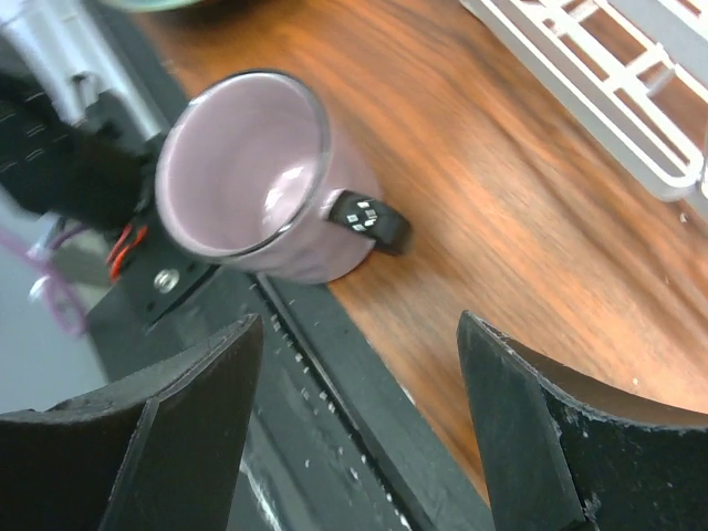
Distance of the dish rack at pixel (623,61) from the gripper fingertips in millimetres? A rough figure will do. 198 millimeters
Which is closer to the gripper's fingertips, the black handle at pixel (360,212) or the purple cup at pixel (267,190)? the black handle
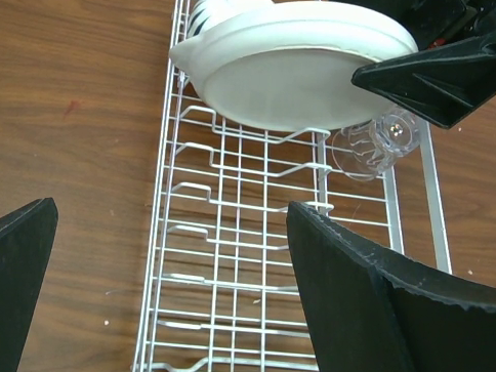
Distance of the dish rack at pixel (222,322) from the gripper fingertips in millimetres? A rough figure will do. 289 millimeters
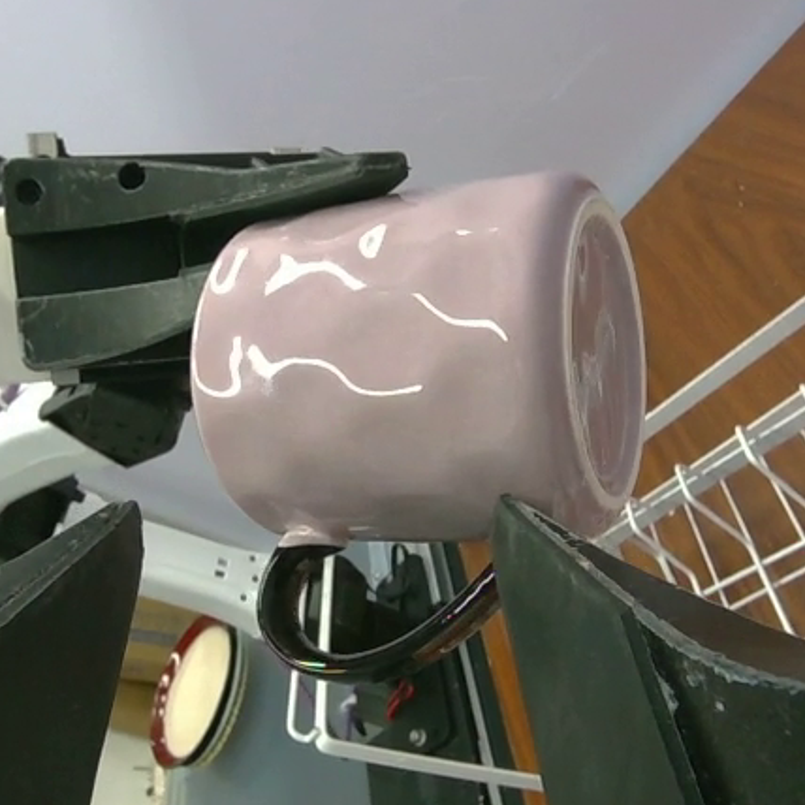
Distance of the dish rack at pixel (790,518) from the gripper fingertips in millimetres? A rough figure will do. 400 millimeters
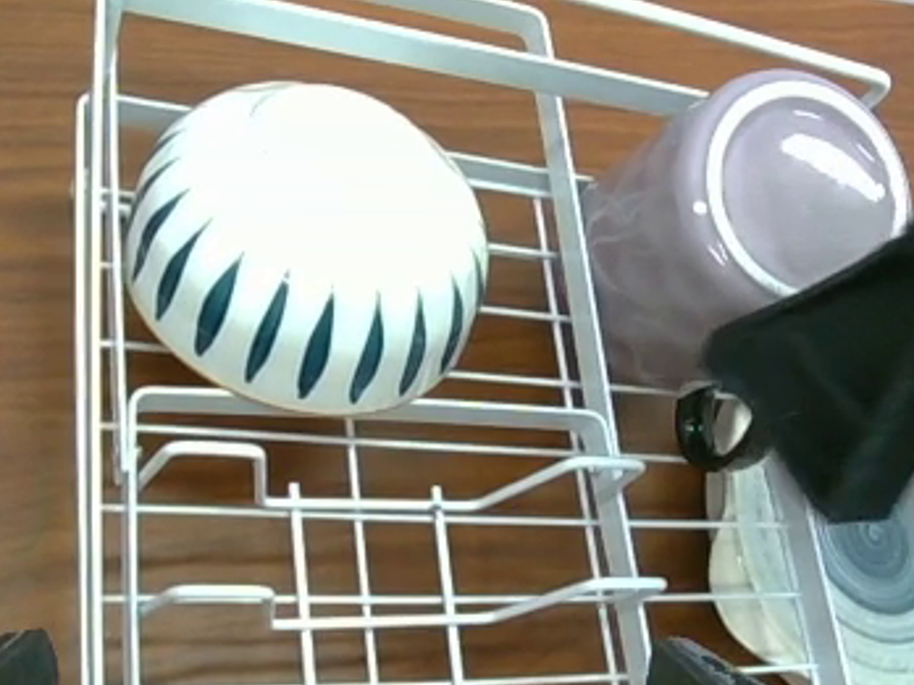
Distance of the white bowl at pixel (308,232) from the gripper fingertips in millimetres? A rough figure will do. 159 millimeters
